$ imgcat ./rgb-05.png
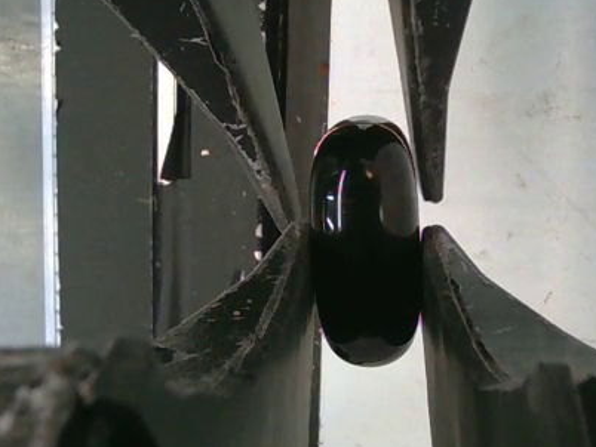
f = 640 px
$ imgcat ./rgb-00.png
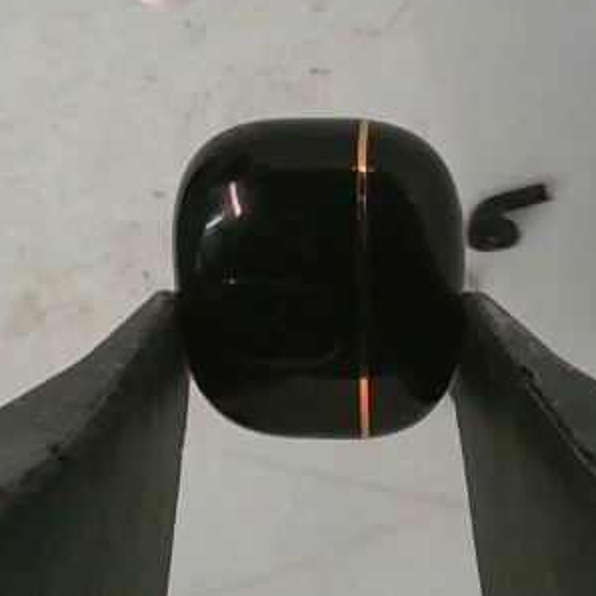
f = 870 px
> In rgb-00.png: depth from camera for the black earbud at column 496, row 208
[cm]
About 27.1 centimeters.
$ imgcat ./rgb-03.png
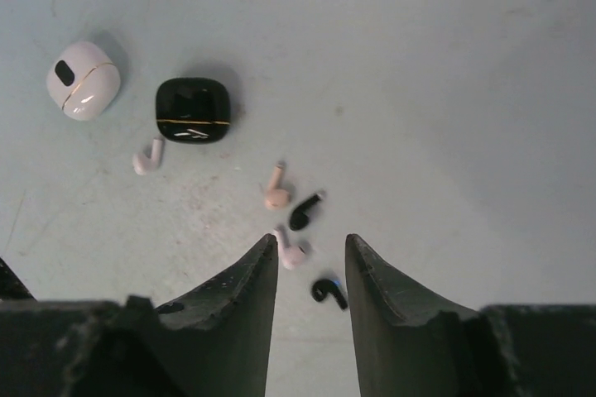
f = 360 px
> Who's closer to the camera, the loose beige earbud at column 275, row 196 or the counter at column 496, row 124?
The counter is the nearer one.
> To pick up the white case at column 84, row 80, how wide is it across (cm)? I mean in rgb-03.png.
roughly 5.1 centimeters
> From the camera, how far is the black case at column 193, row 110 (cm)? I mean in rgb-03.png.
The black case at column 193, row 110 sits about 23.5 centimeters away.
